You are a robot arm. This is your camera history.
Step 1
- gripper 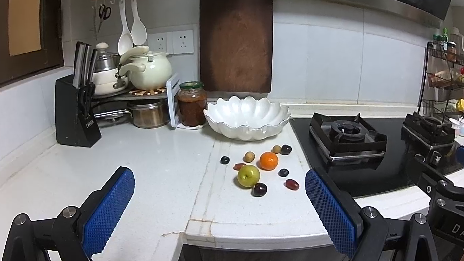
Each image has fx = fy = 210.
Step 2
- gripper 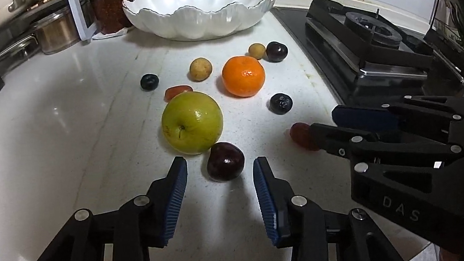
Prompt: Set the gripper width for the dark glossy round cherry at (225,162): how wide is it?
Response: Approx. 2.6 centimetres.

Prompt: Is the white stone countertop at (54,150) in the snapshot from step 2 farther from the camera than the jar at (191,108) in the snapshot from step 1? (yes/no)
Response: No.

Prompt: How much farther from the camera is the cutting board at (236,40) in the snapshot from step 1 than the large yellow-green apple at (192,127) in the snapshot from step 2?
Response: 58.0 centimetres.

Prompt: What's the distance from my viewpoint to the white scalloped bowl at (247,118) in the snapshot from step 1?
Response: Approx. 75.6 centimetres.

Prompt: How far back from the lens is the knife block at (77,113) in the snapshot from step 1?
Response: Approx. 52.8 centimetres.

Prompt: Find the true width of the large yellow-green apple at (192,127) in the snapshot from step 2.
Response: Approx. 4.6 centimetres.

